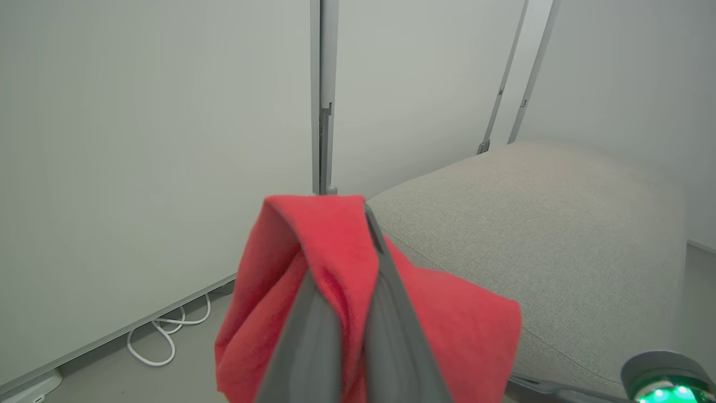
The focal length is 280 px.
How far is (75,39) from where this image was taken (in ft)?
1.24

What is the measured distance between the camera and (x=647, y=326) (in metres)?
0.35

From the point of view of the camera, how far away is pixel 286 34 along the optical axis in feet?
1.95

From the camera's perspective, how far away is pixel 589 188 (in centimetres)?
67.0

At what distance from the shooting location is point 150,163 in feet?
1.69

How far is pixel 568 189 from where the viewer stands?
0.65m

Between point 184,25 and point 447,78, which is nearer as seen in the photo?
point 184,25

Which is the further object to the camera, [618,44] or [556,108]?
[556,108]

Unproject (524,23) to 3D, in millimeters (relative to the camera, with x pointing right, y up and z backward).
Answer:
(757, 769, -1215)

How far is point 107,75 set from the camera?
0.42 m

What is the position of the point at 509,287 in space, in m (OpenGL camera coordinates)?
(0.227, -0.143, -0.408)

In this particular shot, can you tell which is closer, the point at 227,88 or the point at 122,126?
the point at 122,126

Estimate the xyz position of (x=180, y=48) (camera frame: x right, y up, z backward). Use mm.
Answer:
(-315, 256, -474)

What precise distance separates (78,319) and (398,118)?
3.232ft

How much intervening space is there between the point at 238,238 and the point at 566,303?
0.70 m

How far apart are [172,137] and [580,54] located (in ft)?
4.76

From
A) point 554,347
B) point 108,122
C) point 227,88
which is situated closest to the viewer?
point 554,347

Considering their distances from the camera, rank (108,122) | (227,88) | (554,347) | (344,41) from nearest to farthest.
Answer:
1. (554,347)
2. (108,122)
3. (227,88)
4. (344,41)

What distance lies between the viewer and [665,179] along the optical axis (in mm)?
822

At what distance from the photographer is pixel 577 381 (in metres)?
0.32

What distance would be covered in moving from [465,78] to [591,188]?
0.67 metres

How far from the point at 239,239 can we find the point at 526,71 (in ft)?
4.66

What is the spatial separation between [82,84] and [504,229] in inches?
29.57
